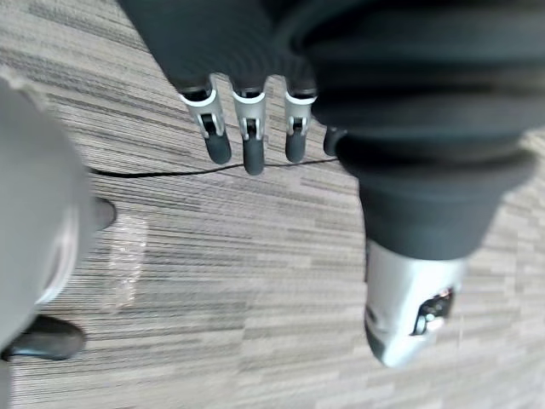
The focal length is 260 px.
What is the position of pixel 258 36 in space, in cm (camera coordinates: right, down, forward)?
(-0.5, -4.5, 6.6)

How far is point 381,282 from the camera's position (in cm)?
7.8

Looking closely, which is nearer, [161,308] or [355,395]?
[161,308]

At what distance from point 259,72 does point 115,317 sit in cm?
60.4

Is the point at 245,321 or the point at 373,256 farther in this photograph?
the point at 245,321

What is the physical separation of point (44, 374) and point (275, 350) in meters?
0.485

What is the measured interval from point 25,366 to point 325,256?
69.4 centimetres

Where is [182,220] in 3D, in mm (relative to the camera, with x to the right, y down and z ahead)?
(-220, 20, 584)

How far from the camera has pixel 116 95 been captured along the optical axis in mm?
523

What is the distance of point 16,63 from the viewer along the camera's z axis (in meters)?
0.449

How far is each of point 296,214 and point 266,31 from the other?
26.47 inches

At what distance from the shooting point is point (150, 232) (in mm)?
553

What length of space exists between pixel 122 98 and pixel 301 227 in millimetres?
519

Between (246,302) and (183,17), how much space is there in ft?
2.165

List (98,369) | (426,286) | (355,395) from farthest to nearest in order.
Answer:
(355,395)
(98,369)
(426,286)

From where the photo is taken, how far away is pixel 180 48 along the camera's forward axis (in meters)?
0.075

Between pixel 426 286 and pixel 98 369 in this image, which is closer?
pixel 426 286

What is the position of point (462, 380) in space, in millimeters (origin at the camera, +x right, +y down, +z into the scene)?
(850, 784, 1189)

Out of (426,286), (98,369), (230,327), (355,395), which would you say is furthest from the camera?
(355,395)

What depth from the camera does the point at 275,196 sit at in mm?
698

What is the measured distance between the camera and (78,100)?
0.494 meters

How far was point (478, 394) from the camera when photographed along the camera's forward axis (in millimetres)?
1267

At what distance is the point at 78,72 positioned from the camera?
493mm
